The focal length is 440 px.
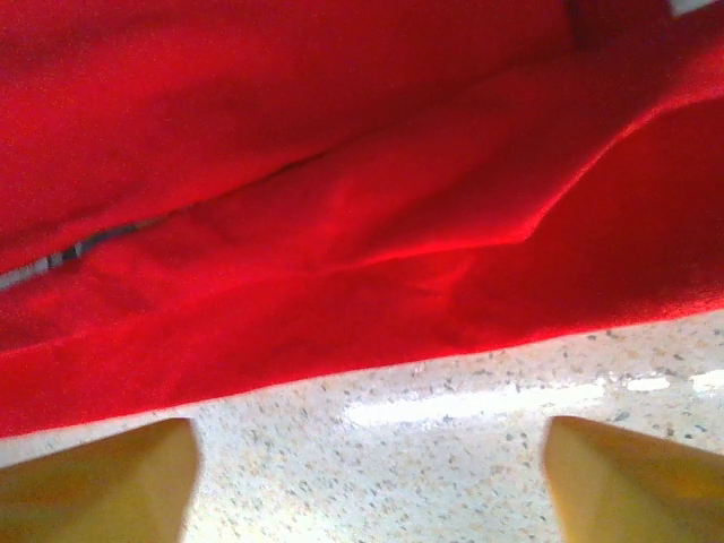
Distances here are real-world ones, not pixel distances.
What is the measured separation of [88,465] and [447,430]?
11.4 cm

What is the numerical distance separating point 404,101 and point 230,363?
0.12 meters

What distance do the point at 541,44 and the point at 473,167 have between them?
3.2cm

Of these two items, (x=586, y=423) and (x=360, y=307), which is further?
(x=360, y=307)

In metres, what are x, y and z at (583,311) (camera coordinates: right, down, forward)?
(0.058, 0.009, 0.116)

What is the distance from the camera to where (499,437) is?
5.80 inches

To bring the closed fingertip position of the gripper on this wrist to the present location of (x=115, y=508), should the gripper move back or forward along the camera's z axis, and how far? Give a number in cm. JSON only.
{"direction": "back", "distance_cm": 2.7}

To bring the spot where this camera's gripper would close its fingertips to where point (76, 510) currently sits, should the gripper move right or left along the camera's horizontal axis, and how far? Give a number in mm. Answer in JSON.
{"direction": "left", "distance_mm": 40}

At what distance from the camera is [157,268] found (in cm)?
17.2

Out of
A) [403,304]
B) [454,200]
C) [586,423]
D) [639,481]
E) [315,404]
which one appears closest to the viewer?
[639,481]

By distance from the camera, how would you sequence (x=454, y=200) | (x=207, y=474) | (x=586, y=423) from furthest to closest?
(x=207, y=474), (x=454, y=200), (x=586, y=423)

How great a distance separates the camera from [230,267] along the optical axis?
0.16 m

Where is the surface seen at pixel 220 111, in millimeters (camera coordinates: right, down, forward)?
(-47, -53, 143)

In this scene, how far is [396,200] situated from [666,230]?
0.07 meters

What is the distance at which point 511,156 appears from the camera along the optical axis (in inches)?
4.28

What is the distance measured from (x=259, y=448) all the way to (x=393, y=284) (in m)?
0.11

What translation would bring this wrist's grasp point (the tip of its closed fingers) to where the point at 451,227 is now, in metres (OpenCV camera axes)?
(0.022, -0.047, 0.025)

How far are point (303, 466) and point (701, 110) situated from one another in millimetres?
183

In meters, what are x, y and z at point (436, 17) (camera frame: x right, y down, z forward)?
(0.018, -0.065, 0.111)

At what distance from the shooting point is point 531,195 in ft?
0.35

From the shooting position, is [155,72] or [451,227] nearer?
[451,227]

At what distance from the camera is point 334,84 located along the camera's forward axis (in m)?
0.13

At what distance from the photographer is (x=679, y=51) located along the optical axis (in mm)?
88

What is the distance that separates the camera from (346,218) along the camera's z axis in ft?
0.44

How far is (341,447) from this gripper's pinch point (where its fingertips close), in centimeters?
9.3

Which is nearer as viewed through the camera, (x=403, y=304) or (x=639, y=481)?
(x=639, y=481)

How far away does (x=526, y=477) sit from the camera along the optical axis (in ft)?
0.49
